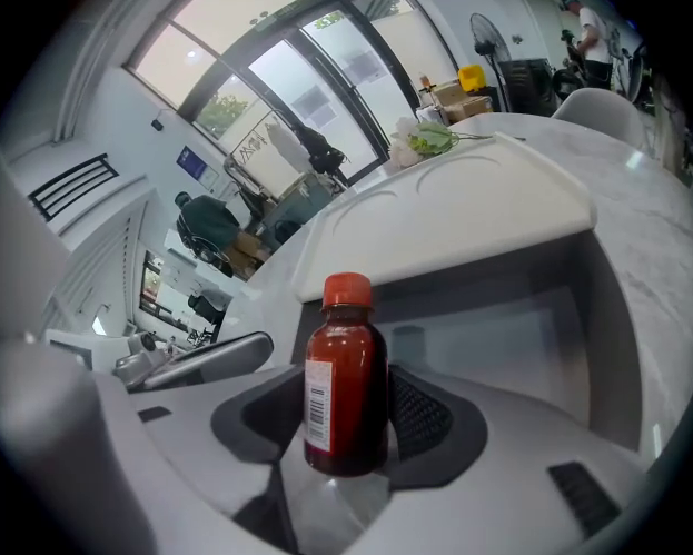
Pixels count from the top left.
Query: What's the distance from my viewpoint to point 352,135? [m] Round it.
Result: 1.91 metres
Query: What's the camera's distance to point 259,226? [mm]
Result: 1902 millimetres
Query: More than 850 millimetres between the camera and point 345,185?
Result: Yes
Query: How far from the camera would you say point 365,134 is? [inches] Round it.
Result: 75 inches
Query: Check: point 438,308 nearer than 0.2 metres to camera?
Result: Yes
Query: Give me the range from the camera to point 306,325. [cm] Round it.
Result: 16 centimetres
